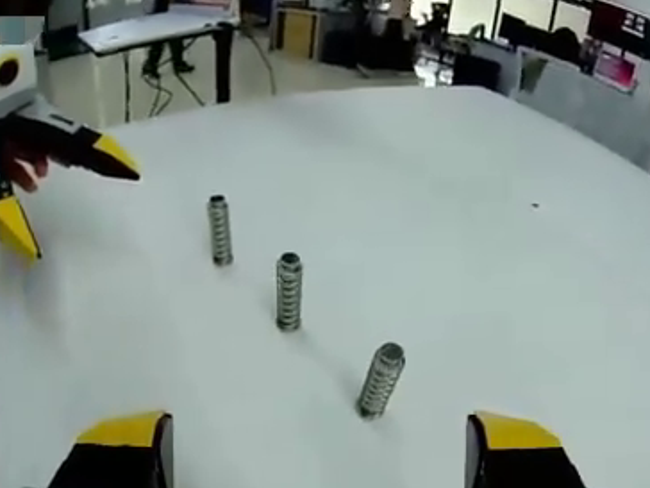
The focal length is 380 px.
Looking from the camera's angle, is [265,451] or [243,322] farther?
[243,322]

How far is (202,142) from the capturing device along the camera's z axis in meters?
0.500

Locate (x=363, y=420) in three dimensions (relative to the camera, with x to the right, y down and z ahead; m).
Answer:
(0.023, 0.101, 0.199)

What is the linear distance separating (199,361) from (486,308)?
0.220 meters

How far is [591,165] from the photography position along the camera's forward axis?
644mm

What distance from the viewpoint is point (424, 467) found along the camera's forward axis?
0.176 meters

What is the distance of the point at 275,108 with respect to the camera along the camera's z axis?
0.644 metres

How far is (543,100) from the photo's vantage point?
96.7cm

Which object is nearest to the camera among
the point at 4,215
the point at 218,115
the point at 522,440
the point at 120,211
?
the point at 522,440

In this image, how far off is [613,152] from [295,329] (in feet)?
3.353

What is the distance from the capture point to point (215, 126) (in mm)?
556

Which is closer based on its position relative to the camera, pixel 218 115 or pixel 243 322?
pixel 243 322

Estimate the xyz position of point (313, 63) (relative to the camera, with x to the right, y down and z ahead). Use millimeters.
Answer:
(-117, -2150, 4149)

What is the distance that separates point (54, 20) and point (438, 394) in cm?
611.1

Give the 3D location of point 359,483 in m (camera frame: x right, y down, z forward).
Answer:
(0.020, 0.123, 0.167)

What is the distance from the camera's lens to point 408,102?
0.762m

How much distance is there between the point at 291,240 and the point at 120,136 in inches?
14.72

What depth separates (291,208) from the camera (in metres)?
0.376

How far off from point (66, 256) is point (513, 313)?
39.1 cm

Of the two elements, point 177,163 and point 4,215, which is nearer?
point 4,215

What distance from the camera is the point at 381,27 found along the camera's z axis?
4.047 meters

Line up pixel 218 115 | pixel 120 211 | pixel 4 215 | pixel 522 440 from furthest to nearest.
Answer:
1. pixel 218 115
2. pixel 120 211
3. pixel 4 215
4. pixel 522 440

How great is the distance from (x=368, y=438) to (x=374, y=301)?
0.369ft
